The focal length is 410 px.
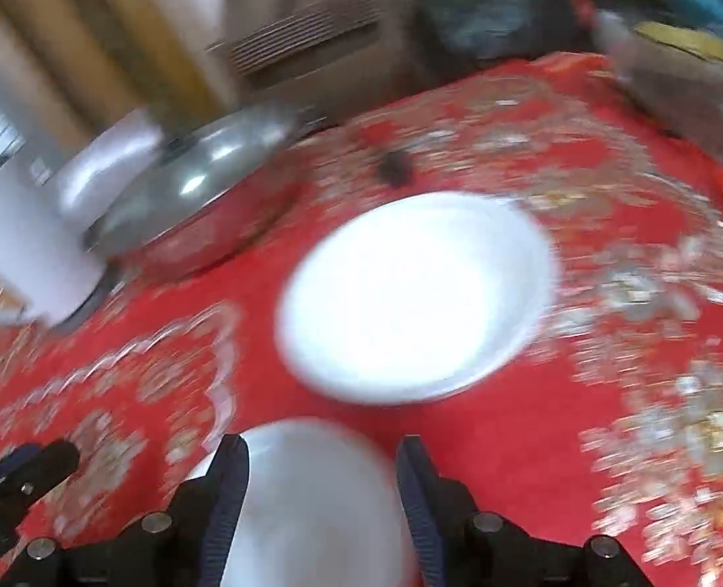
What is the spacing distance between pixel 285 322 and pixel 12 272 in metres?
0.428

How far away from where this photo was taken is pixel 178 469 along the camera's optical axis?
25.6 cm

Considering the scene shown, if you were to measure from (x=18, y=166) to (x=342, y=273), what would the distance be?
43.7 centimetres

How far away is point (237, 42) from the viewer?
0.731 meters

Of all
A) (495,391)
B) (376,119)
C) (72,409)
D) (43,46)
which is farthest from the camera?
(43,46)

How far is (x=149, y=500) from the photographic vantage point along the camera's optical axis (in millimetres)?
244

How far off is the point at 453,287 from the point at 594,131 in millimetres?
264

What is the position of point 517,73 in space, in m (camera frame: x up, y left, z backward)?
(0.322, -0.229, -0.498)

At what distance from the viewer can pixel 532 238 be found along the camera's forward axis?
213 millimetres

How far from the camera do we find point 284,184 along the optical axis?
39.9cm

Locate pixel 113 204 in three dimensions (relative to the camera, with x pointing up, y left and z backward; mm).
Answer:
(126, 320, -457)

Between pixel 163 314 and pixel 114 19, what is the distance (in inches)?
32.01

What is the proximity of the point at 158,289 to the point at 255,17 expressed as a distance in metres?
0.763

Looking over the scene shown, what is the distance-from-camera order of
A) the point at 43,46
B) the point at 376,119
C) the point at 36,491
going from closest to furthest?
1. the point at 36,491
2. the point at 376,119
3. the point at 43,46

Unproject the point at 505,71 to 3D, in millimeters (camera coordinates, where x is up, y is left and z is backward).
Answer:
(328, -215, -510)

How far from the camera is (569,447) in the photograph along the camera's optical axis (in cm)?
18.7

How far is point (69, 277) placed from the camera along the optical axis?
434 mm

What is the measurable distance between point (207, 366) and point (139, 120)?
0.808 m

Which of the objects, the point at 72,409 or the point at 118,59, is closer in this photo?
the point at 72,409

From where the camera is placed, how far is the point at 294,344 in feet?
0.722

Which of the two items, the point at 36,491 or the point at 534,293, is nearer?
the point at 36,491

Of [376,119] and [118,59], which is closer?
[376,119]

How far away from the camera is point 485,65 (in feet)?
1.877
